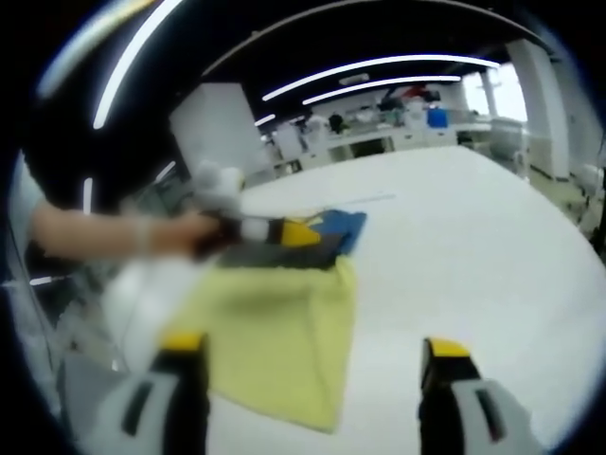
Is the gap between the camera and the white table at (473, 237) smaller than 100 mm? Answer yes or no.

No.

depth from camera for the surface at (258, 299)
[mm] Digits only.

299

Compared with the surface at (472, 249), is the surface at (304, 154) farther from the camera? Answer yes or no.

Yes.

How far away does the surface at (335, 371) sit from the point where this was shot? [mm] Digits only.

166

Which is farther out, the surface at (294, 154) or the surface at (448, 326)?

surface at (294, 154)

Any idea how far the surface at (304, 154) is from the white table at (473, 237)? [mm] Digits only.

2381

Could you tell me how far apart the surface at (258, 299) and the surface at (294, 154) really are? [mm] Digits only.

2464

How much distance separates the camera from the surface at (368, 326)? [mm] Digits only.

201

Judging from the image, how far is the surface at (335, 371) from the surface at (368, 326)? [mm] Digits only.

62

